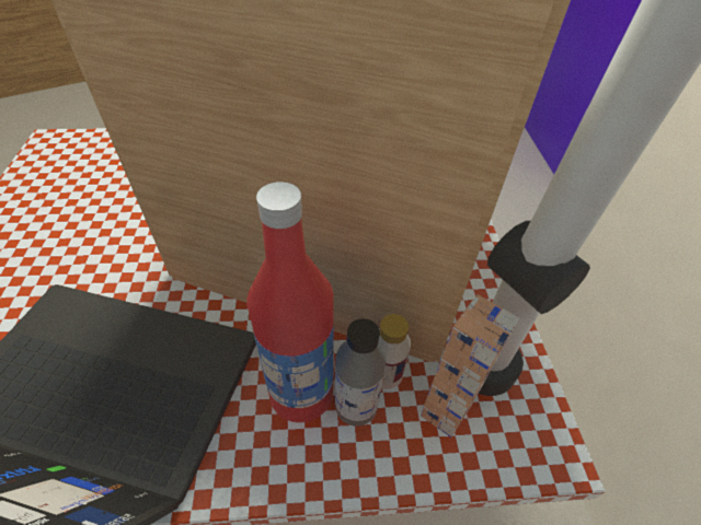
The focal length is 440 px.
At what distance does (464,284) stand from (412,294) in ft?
0.20

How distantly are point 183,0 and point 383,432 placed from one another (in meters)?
0.45

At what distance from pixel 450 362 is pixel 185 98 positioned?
338 mm

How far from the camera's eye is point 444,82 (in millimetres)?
304

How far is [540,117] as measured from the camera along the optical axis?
2.00m

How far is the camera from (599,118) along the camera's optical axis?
0.29 meters

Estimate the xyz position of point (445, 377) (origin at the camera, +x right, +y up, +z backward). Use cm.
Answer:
(9.2, -11.2, -42.8)

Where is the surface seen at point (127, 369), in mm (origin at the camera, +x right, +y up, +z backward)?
(-266, -127, -525)

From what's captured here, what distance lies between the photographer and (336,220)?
436 mm

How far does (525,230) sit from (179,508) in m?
0.43

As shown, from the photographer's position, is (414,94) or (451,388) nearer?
(414,94)

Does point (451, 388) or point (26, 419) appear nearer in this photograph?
point (451, 388)

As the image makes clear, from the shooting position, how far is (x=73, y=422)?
1.578ft

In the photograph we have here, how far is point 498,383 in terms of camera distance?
50.6 cm

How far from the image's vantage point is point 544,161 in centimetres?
197.4

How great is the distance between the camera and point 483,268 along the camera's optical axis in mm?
668

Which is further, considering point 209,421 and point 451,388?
point 209,421

